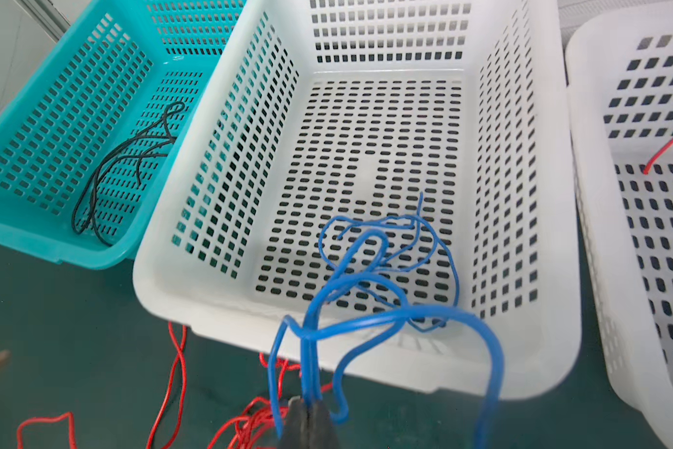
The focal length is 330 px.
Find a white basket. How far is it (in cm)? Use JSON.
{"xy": [387, 92], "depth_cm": 37.0}
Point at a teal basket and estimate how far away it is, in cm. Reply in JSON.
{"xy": [135, 58], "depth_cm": 47.3}
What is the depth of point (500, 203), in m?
0.237
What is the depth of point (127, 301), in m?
0.348
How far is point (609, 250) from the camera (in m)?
0.163
